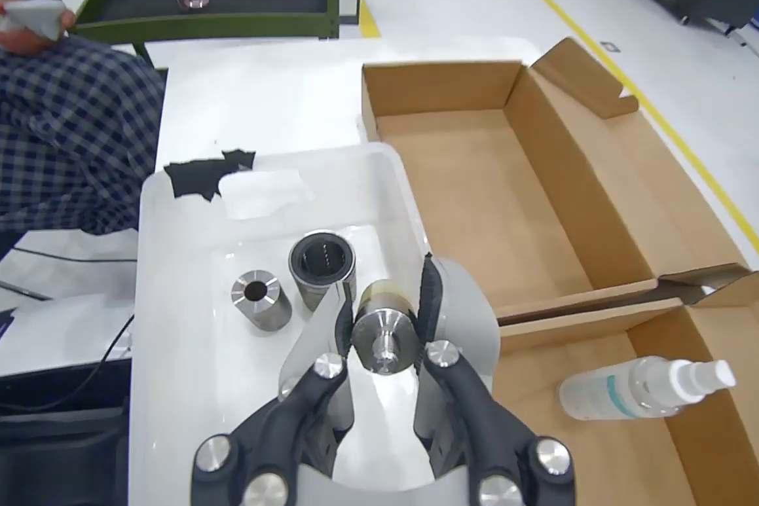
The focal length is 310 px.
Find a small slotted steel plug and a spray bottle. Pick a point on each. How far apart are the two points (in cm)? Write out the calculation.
Small slotted steel plug: pixel (260, 297), depth ≈ 26.1 cm
Spray bottle: pixel (638, 387), depth ≈ 19.5 cm
Gap in the image plane ≈ 27.6 cm
Depth gap = 26.1 − 19.5 = 6.6 cm
Straight-line distance = √(gap in the image plane² + depth gap²) = √(27.6² + 6.6²) = 28.4 cm
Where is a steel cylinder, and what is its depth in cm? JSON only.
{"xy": [382, 335], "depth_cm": 10.8}
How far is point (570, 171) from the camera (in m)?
0.340
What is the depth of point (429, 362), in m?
0.088
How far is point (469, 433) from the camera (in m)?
0.071
